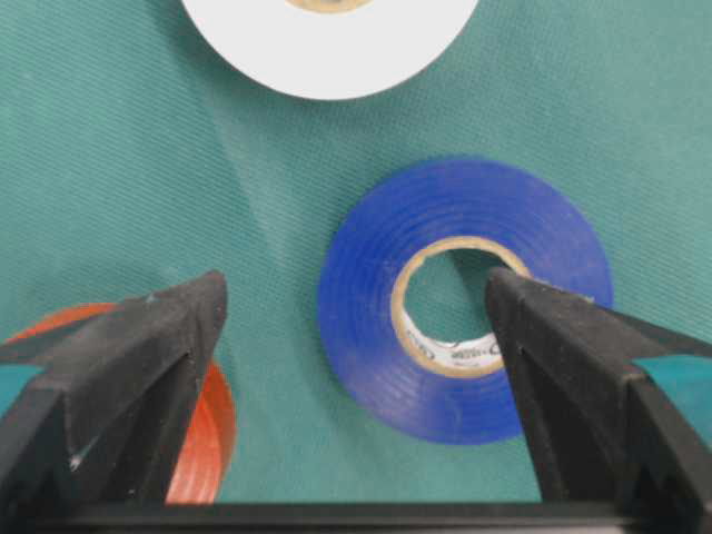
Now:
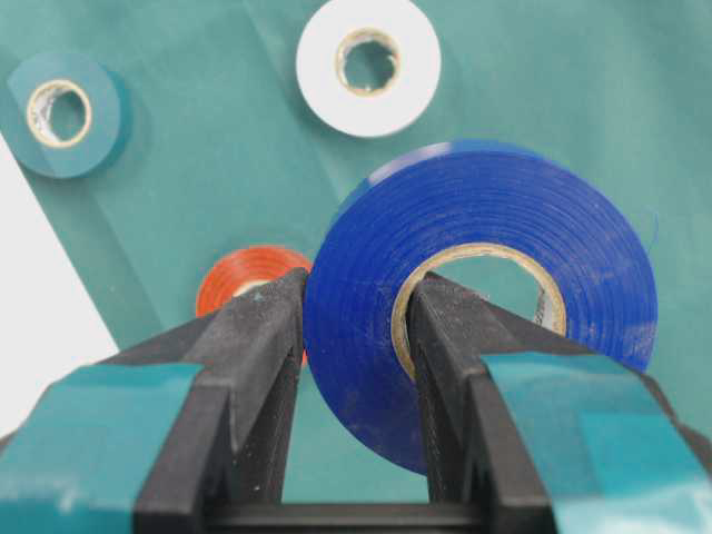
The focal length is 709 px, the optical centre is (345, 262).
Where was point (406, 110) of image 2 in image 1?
[411, 47]
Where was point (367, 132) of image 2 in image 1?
[321, 92]
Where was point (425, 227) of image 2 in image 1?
moved
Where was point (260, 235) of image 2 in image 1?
[101, 284]
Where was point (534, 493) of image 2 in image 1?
on the gripper
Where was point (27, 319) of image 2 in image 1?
out of view
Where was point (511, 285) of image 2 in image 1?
hidden
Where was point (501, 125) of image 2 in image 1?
[606, 87]
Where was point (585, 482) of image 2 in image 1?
on the gripper
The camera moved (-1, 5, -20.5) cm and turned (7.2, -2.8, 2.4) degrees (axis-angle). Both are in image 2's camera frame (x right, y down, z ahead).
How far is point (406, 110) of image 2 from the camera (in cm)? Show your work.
In image 1: (411, 47)
Lens distortion: small
Corrected for the turn = (411, 47) rotated by (-7.2, 2.8, -2.4) degrees = (437, 137)
Disparity in x = 437 − 406 = 31 px
Pixels from centre = 437 − 345 = 92 px
Depth = (focal length × move right − pixels from centre × move ahead) / disparity = (709 × (-1) − 92 × (-20.5)) / 31 = (-709 − (-1886)) / 31 = 1177 / 31 = 38.0 cm
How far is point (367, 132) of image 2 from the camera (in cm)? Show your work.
In image 1: (321, 92)
Lens distortion: small
Corrected for the turn = (321, 92) rotated by (-7.2, 2.8, -2.4) degrees = (351, 184)
Disparity in y = 184 − 132 = 52 px
Pixels from centre = 184 − 262 = -78 px
Depth = (focal length × move down − pixels from centre × move ahead) / disparity = (709 × 5 − (-78) × (-20.5)) / 52 = (3545 − 1599) / 52 = 1946 / 52 = 37.4 cm
